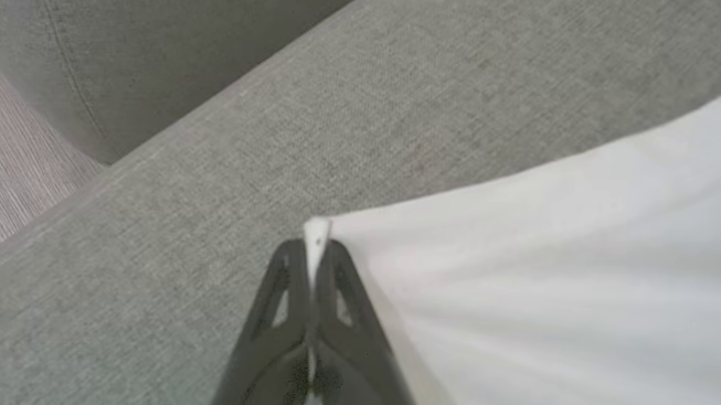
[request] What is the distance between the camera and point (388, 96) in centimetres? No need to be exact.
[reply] 15 centimetres
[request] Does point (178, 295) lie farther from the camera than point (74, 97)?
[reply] no
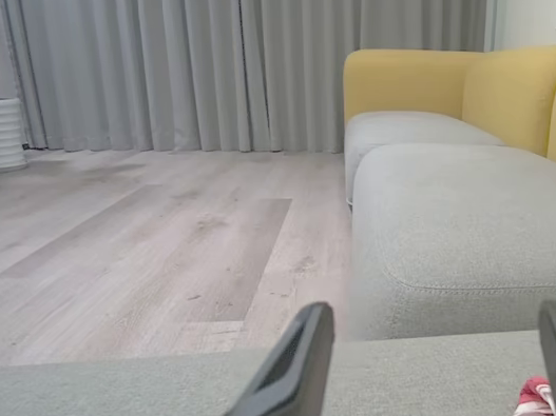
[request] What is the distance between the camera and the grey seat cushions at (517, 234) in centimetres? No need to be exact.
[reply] 65 centimetres
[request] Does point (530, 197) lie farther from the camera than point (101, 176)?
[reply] no
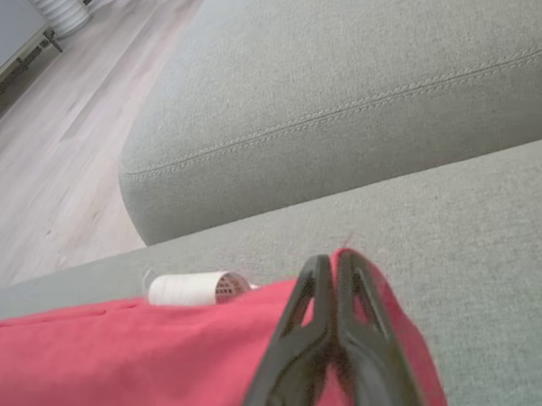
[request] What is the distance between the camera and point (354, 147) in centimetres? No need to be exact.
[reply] 41 centimetres
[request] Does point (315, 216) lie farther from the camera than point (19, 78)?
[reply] no
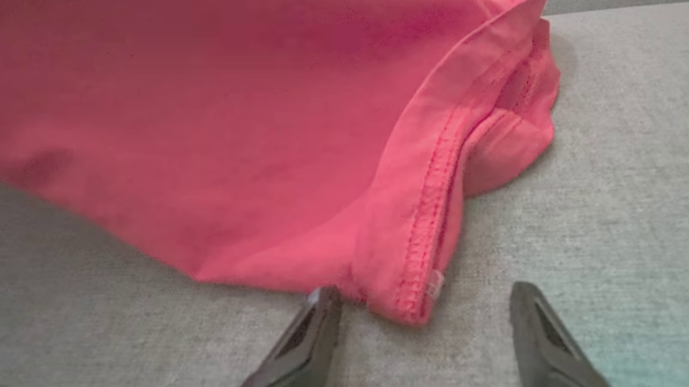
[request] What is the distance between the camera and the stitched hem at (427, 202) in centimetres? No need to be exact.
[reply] 11 centimetres
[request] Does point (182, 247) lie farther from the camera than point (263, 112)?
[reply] no
